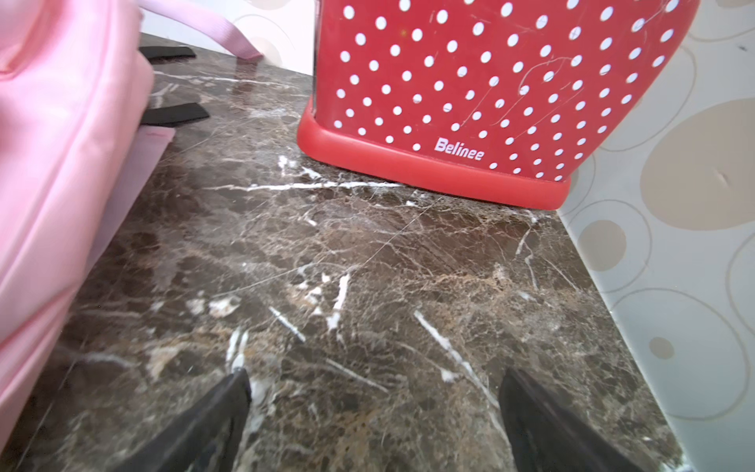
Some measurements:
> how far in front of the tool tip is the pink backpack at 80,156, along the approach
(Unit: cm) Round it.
6 cm
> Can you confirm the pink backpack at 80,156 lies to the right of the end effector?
No
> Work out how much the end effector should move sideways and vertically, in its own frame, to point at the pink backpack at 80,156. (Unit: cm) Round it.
Left 14 cm; up 6 cm
